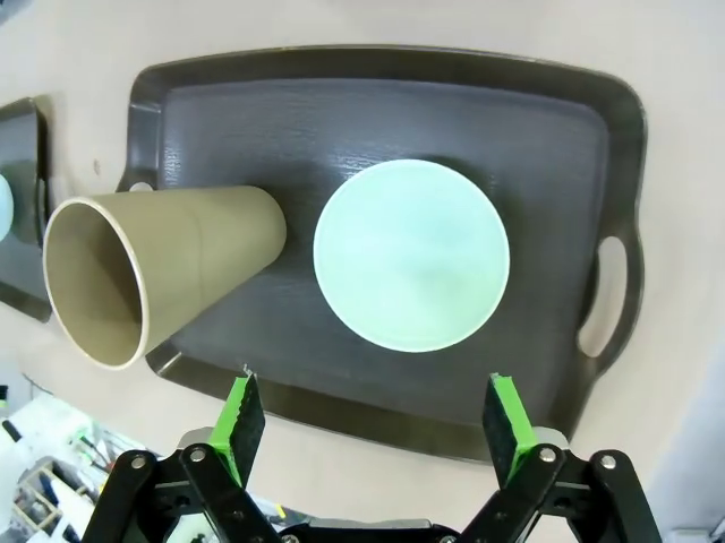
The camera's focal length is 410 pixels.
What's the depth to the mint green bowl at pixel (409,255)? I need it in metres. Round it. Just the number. 0.28
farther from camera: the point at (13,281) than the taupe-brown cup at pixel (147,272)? yep
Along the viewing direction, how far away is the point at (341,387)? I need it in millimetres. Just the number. 335
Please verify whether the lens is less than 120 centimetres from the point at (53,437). yep
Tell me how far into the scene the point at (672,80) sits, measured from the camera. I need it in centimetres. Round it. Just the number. 20
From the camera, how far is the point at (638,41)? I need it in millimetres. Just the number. 200
